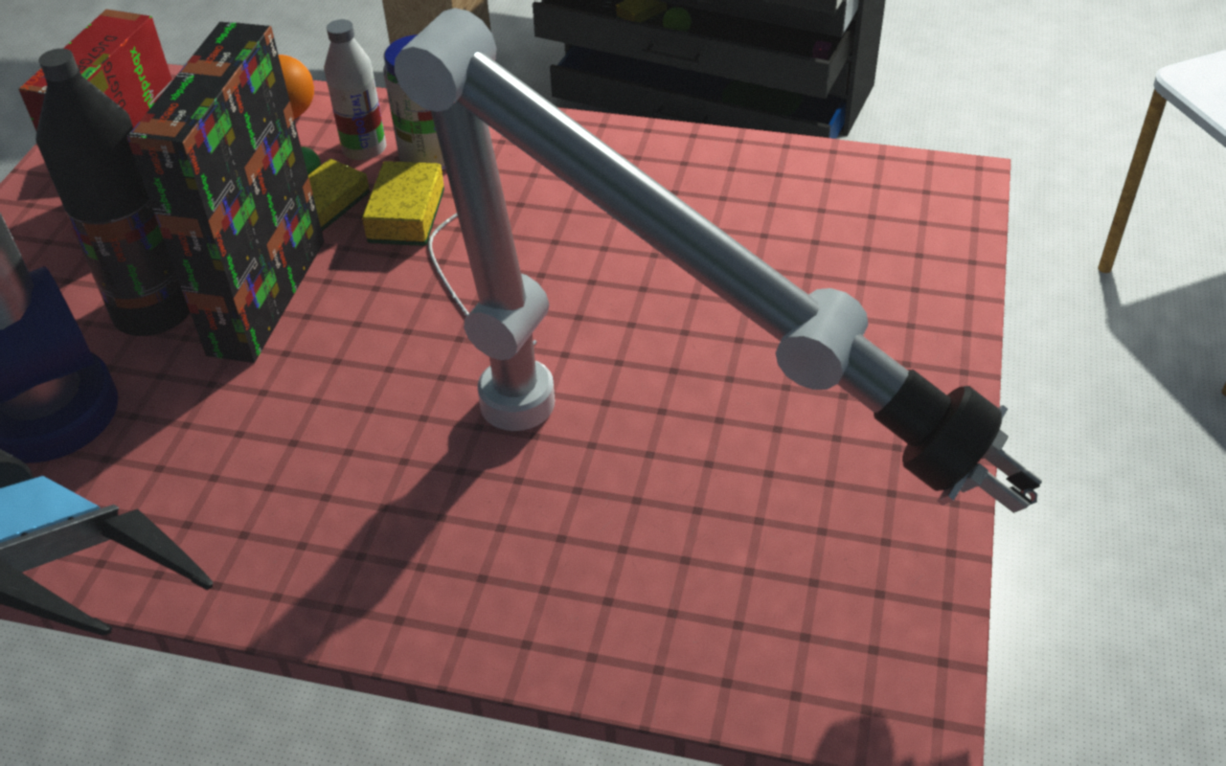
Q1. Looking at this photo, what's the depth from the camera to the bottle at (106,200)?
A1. around 1.25 m

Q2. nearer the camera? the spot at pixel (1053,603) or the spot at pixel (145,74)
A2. the spot at pixel (145,74)

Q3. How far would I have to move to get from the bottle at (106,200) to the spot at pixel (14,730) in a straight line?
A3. around 1.13 m

